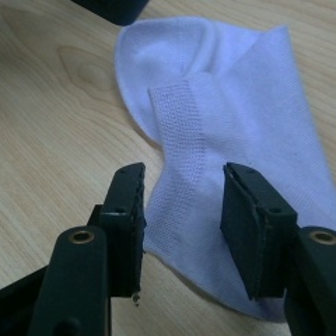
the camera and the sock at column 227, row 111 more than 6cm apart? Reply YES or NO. YES
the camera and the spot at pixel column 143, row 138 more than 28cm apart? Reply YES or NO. NO
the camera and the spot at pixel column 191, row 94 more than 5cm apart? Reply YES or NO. YES
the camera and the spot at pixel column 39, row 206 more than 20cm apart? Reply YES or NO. NO
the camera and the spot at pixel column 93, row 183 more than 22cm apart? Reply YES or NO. NO
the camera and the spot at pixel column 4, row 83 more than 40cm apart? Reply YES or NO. NO
